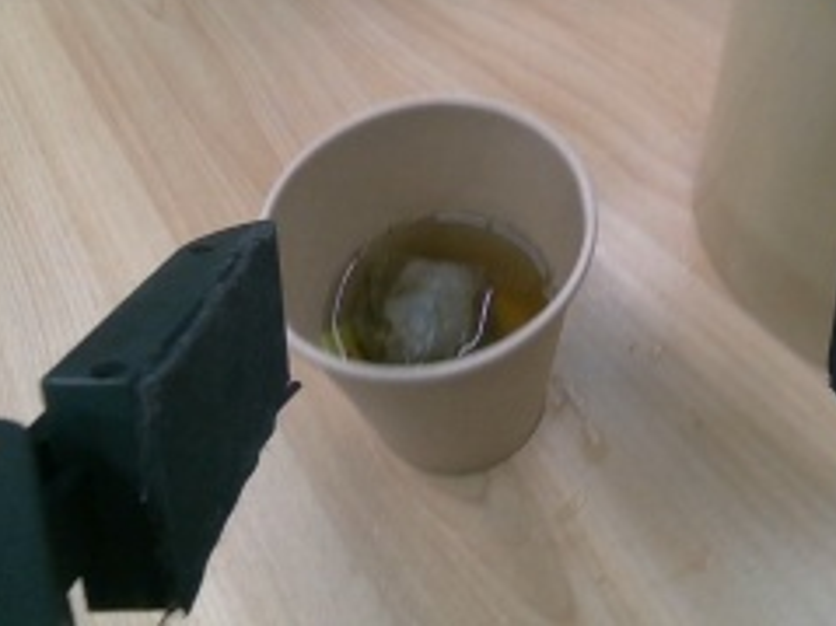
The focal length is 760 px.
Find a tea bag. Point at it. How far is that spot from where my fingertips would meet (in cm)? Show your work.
Where the fingertips would meet: at (555, 250), depth: about 11.2 cm
Tea bag: at (438, 302), depth: about 19.2 cm
Ahead = object depth - fingertip depth = 19.2 - 11.2 = 8.0 cm
Right of the fingertips: about -2.3 cm
Down from the fingertips: about 1.8 cm
Straight-line distance = sqrt(ahead^2 + right^2 + down^2) = sqrt(8.0^2 + (-2.3)^2 + 1.8^2) = 8.5 cm
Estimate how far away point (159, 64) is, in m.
0.325
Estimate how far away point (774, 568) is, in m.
0.195
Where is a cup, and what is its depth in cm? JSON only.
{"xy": [438, 155], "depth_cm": 19.5}
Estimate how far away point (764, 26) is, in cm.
17.9
